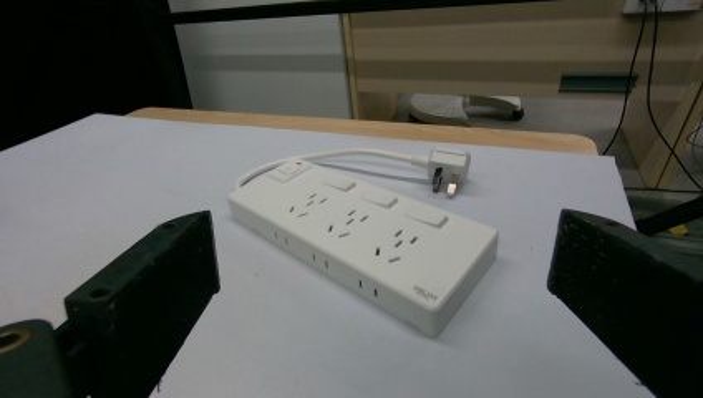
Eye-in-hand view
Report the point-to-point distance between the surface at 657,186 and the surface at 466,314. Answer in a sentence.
The actual distance between the surface at 657,186 and the surface at 466,314 is close to 153.6 centimetres.
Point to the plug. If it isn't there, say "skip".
448,163
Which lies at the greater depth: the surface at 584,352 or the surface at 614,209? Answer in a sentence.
Comparing the surface at 584,352 with the surface at 614,209, the object at greater depth is the surface at 614,209.
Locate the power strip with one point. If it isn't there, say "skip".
365,241
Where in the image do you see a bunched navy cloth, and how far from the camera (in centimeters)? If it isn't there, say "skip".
skip
